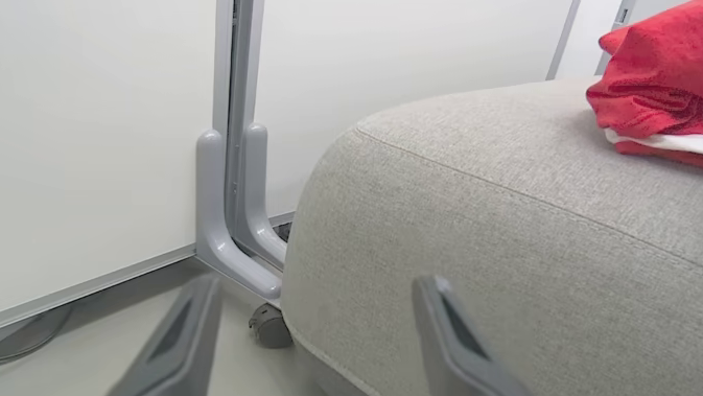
Is the surface at 520,143 less than 70 cm out from the lens?
a) Yes
b) No
a) Yes
Could you estimate how far the seat at 604,332 is from the camera?
a) 30.2 cm
b) 52.9 cm
c) 92.7 cm
a) 30.2 cm
What's farther from the viewpoint: the surface at 422,255 or the surface at 570,233?
a) the surface at 422,255
b) the surface at 570,233
a) the surface at 422,255
Estimate the distance that separates the surface at 475,262 and the seat at 604,332.
a) 4.3 cm
b) 9.1 cm
b) 9.1 cm
